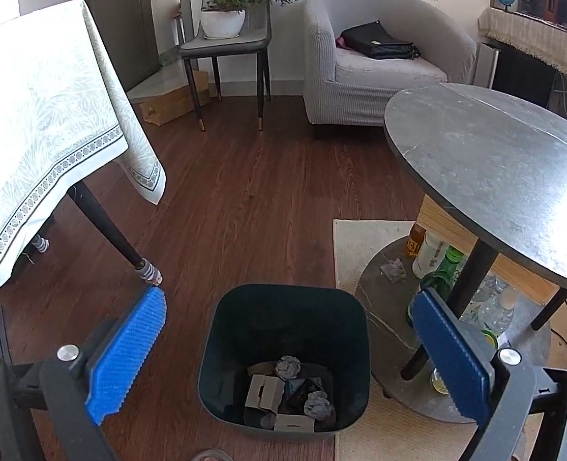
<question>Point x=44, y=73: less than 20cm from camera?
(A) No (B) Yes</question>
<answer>(A)</answer>
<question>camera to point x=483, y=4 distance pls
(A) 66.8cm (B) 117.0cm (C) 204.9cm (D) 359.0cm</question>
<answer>(B)</answer>
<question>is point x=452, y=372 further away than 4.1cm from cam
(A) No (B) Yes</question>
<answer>(B)</answer>
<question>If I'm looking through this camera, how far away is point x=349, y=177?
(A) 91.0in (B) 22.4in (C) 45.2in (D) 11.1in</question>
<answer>(C)</answer>
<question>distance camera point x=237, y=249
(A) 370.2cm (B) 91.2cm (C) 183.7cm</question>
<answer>(B)</answer>
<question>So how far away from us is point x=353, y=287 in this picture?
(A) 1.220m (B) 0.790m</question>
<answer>(B)</answer>
